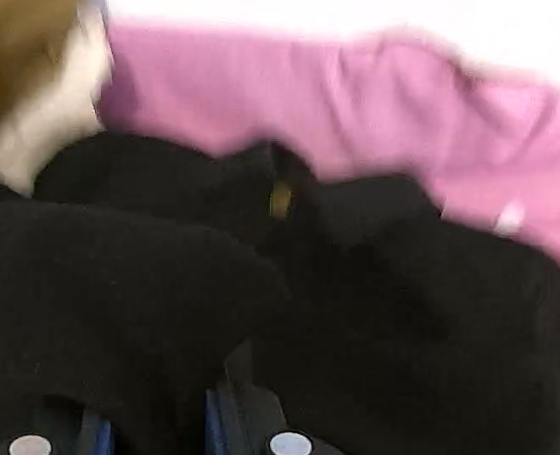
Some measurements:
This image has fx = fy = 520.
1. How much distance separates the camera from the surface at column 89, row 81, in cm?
The surface at column 89, row 81 sits about 41.8 centimetres away.
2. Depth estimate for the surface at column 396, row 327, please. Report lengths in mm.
Close to 264 millimetres.
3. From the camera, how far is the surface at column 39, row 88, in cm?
Somewhere near 40.4 centimetres.
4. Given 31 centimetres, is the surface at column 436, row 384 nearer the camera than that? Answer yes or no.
yes
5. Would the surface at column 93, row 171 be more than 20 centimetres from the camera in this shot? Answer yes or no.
yes
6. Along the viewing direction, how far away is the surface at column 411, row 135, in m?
It's 0.417 metres away.
